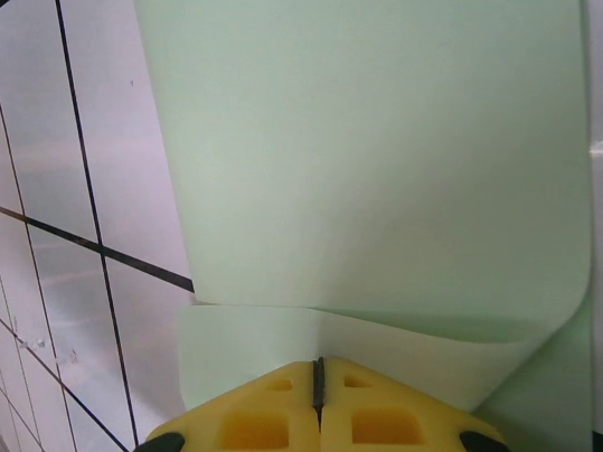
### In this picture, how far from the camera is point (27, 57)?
Approximately 7.1 inches

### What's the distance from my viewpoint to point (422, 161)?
Approximately 2.7 inches

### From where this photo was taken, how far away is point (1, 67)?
Approximately 8.2 inches

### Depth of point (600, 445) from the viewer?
Approximately 2.3 inches

